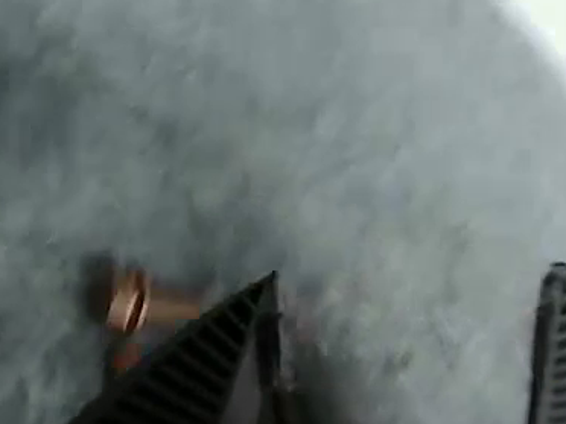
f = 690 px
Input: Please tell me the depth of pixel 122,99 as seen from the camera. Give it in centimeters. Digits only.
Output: 22.6
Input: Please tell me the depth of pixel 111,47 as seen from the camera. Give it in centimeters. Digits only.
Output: 23.1
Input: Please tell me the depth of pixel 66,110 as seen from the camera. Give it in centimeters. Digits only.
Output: 21.2
